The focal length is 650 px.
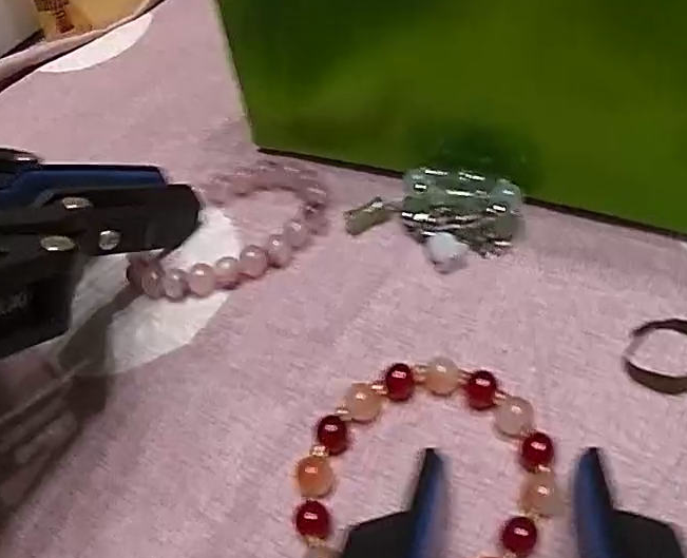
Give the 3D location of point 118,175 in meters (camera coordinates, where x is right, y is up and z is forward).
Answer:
(-0.068, 0.030, 0.184)

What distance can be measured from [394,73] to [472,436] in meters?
0.094

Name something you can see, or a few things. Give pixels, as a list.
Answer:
- dark ring (666, 352)

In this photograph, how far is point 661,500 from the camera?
0.375 ft

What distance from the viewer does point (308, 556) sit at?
122mm

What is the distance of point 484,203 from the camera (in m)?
0.165

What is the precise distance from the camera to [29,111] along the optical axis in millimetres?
280

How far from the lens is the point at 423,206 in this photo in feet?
0.563

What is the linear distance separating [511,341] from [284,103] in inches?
3.95

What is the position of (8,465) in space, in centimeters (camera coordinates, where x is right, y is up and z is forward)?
(-9.2, -4.6, 15.2)

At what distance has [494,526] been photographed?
0.119 metres

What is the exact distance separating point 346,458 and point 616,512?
6.2 cm

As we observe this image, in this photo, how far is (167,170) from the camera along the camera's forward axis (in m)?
0.221

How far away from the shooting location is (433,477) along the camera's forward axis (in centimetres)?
11.2

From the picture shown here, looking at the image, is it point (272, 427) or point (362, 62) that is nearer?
point (272, 427)

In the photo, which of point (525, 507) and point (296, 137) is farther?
point (296, 137)

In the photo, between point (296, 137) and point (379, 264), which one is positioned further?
point (296, 137)
